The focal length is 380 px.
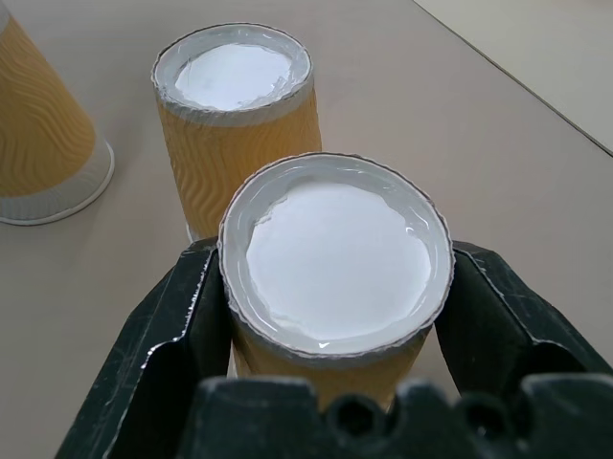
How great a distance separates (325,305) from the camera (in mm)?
75

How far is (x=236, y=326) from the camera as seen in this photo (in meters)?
0.08

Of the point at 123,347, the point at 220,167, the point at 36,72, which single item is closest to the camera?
the point at 123,347

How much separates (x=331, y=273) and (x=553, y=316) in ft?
0.13

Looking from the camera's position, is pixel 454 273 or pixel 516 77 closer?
pixel 454 273

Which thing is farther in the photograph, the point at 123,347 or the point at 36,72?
the point at 36,72

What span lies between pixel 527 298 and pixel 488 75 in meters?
0.29

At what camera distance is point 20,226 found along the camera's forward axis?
202 mm

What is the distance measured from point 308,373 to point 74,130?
0.592 ft

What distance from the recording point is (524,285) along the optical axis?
0.07m

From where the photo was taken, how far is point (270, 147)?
12.1 centimetres

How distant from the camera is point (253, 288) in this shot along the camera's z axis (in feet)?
0.25

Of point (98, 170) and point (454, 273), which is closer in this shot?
point (454, 273)

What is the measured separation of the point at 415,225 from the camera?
85 millimetres

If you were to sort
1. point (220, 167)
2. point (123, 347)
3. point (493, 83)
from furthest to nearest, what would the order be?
point (493, 83), point (220, 167), point (123, 347)

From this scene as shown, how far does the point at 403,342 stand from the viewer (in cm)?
7.0

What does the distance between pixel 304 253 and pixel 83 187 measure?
0.561 feet

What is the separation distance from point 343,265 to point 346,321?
0.01 meters

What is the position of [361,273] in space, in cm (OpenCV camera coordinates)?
(1.3, 1.0, 7.9)

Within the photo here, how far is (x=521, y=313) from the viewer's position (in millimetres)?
62

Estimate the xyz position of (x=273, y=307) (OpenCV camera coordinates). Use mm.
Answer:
(-5, 15, 74)

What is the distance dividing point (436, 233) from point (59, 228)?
0.20m

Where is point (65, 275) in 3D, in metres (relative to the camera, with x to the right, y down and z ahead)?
(-0.117, 0.024, 0.186)
